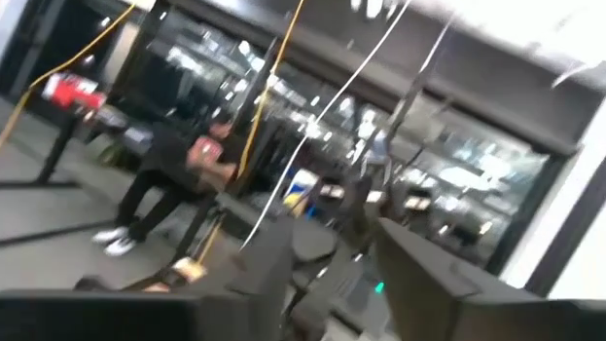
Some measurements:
Would you say the spot at (153, 18) lies more than 2 m from where the camera is?
Yep.
In this image, is the spot at (461, 152) over 1.7 m away from the camera?
Yep.
What's the camera's distance to the spot at (34, 96)? (Unit: meters)
3.69 m.
Estimate the real-world distance between the spot at (431, 170) and the spot at (307, 94). (Unit: meters)
1.58 m.
distance camera the spot at (307, 94)
(Unit: meters)
3.50 m.
From this vantage point, how far off is the spot at (212, 99)? (Unit: meters)
3.63 m.
Find the depth of the spot at (540, 178). (Unit: meters)
3.32 m.
